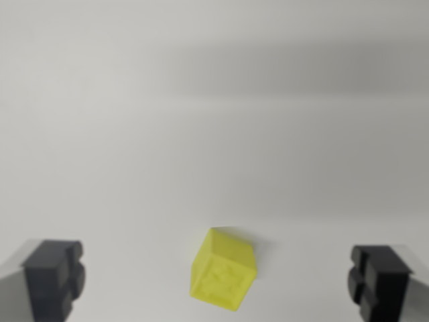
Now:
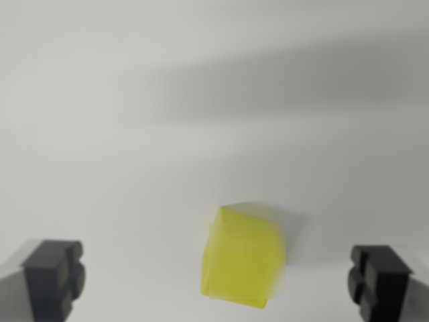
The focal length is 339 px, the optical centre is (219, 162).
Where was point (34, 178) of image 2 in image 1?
[65, 191]
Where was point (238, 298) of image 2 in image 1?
[218, 301]
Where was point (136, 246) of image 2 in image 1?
[139, 252]
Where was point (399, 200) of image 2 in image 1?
[350, 237]
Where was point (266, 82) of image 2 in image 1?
[257, 138]
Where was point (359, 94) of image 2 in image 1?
[326, 155]
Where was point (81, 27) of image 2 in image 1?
[120, 82]
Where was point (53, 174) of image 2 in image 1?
[81, 189]
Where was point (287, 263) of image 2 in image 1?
[258, 277]
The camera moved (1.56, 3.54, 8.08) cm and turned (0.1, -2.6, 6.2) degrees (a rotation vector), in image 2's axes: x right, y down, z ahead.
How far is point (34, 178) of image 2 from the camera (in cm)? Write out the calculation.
In image 1: (65, 191)
Lens distortion: small
Without the rotation = (65, 191) rotated by (-0.1, 2.6, -6.2) degrees = (87, 206)
Parallax in x = 87 - 34 = 53 px
Pixels from centre = 87 - 219 = -132 px
Depth = (focal length × move right - pixels from centre × move ahead) / parallax = (339 × 1.56 - (-132) × 8.08) / 53 = (528.84 - (-1066.56)) / 53 = 1595.4 / 53 = 30.1 cm
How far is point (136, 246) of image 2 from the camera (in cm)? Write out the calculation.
In image 1: (139, 252)
Lens distortion: small
Without the rotation = (139, 252) rotated by (-0.1, 2.6, -6.2) degrees = (165, 259)
Parallax in x = 165 - 136 = 29 px
Pixels from centre = 165 - 219 = -54 px
Depth = (focal length × move right - pixels from centre × move ahead) / parallax = (339 × 1.56 - (-54) × 8.08) / 29 = (528.84 - (-436.32)) / 29 = 965.16 / 29 = 33.3 cm
